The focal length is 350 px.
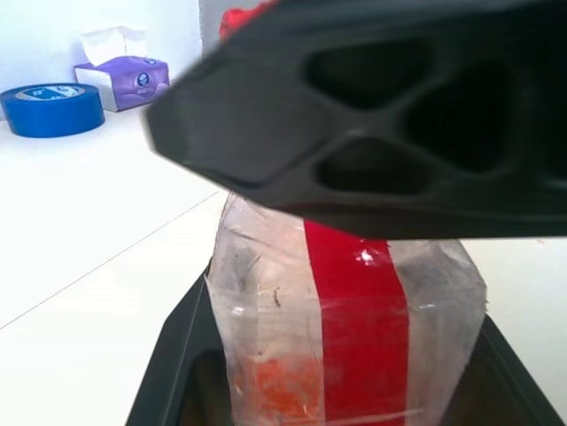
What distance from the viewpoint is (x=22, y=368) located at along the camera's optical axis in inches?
7.07

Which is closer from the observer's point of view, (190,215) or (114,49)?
(190,215)

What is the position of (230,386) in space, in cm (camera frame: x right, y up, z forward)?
(-1.0, -3.2, 6.4)

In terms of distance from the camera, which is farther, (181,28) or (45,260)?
(181,28)

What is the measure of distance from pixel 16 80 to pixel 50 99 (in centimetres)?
11.5

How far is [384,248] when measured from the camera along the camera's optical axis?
65 millimetres

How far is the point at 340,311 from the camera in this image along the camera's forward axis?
0.06 meters

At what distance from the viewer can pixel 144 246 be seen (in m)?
0.27

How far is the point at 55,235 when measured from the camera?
0.28 metres

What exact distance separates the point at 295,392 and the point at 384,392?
15 mm

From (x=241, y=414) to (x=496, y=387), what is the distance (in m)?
0.04

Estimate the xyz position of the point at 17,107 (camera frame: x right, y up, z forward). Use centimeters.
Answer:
(-34.2, 13.6, 44.3)

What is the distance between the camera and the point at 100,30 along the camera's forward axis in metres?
0.55

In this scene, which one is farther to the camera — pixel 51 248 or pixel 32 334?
pixel 51 248

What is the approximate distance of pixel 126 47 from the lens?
1.920ft

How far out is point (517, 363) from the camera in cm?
6.0

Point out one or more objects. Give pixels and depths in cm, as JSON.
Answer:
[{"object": "bottle", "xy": [349, 342], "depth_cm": 5.8}]
